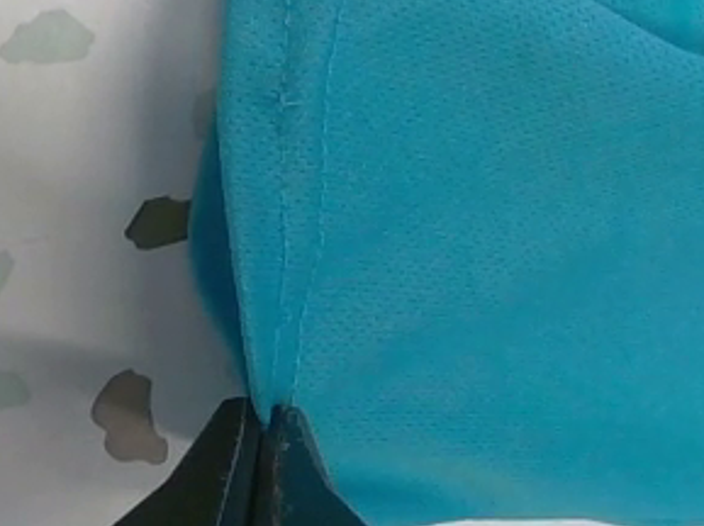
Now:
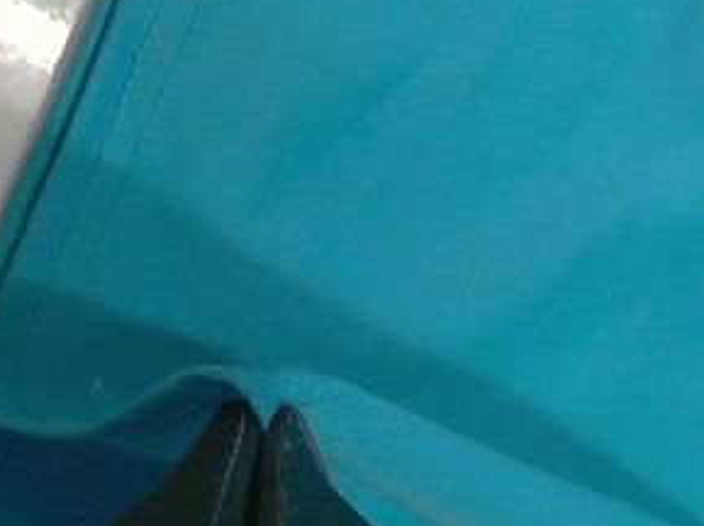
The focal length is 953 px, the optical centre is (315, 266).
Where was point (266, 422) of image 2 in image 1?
on the gripper
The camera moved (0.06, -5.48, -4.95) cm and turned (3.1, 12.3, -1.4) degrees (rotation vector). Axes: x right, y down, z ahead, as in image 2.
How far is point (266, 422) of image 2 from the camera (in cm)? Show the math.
Same point in image 1: it moves with the camera, so can't triangulate
Estimated depth ≈ 13.3 cm
